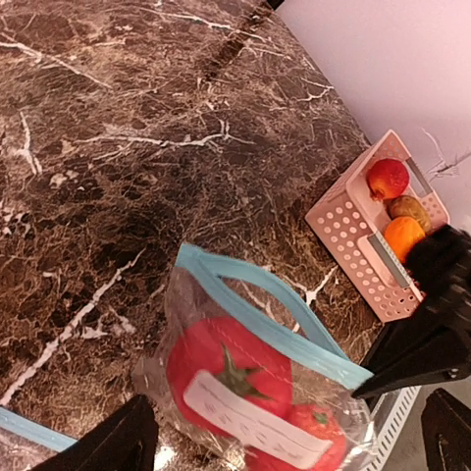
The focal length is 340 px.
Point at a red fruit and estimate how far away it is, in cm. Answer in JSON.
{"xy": [388, 176], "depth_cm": 55.5}
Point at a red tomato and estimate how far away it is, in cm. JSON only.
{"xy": [309, 417], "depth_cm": 17.0}
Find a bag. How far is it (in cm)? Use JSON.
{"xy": [257, 392], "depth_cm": 16.9}
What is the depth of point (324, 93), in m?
0.640
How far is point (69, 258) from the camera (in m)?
0.225
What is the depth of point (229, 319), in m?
0.173
